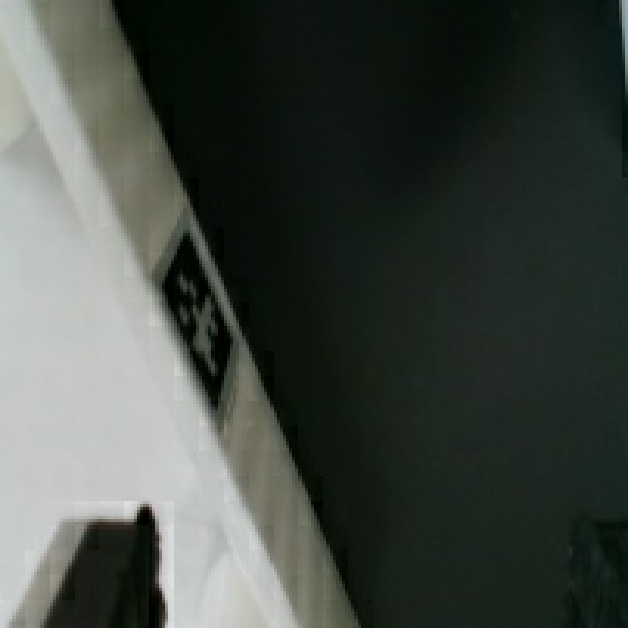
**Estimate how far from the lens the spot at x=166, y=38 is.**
~4.6 inches

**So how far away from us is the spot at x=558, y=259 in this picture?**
~5.0 inches

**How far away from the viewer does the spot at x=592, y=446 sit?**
~5.5 inches

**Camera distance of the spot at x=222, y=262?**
~5.1 inches

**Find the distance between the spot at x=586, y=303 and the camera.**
~5.1 inches

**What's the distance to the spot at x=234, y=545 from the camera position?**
~4.4 inches

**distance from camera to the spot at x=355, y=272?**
~5.1 inches

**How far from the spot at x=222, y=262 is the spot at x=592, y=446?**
~4.3 inches

